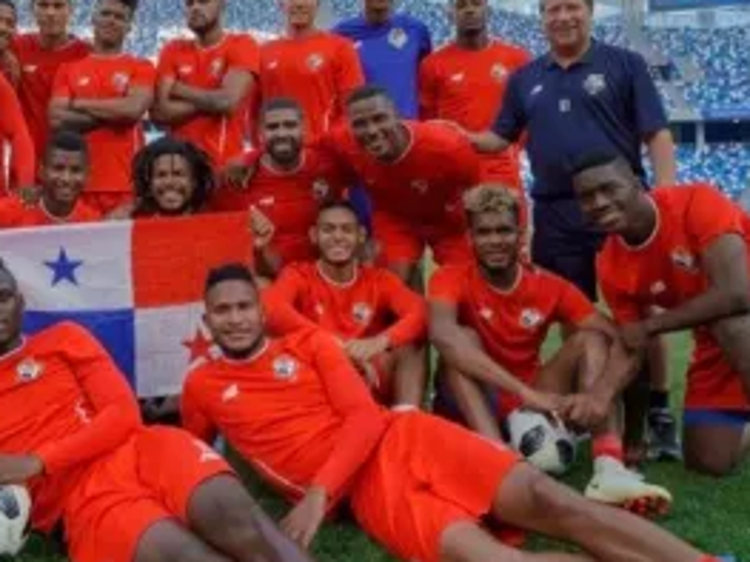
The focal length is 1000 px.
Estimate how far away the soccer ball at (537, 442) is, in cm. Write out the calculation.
Edge pixels: (506, 422), (575, 459)
Physical size ≈ 28.7 cm
Size in pixels = √((575 - 506)² + (459 - 422)²) = 78 px
Distance from the camera = focal length · physical size / size in pixels = 1000 · 28.7 / 78 = 367.9 cm
